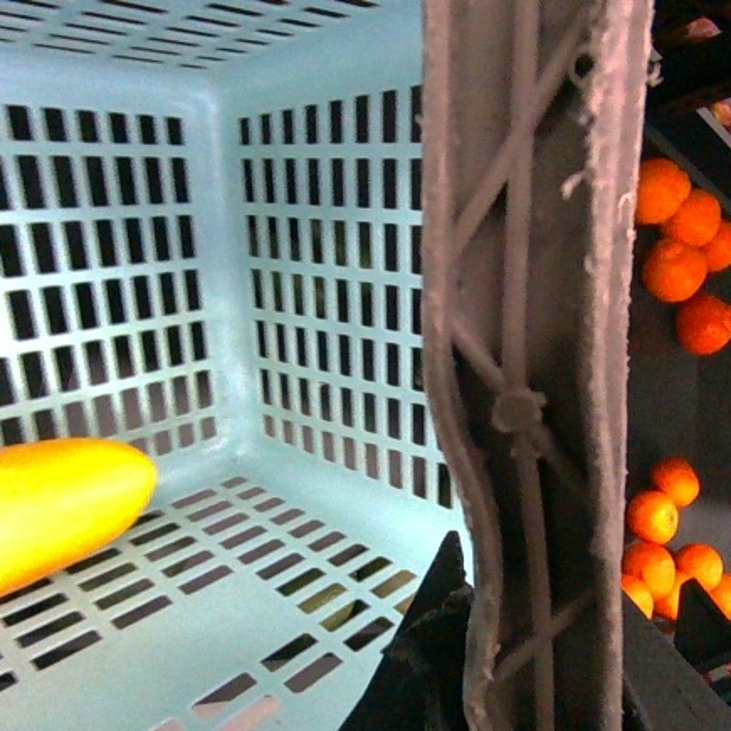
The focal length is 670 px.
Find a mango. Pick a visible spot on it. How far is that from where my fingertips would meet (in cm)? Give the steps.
Where the fingertips would meet: at (508, 553), depth ≈ 10.2 cm
Mango: at (14, 523), depth ≈ 24.6 cm
Forward = object depth − fingertip depth = 24.6 − 10.2 = 14.4 cm
Right of the fingertips ≈ -17.0 cm
Down from the fingertips ≈ 2.0 cm
Distance = √(forward² + right² + down²) = √(14.4² + (-17.0)² + 2.0²) = 22.4 cm
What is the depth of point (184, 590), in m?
0.280
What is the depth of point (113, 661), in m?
0.245
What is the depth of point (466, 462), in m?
0.068
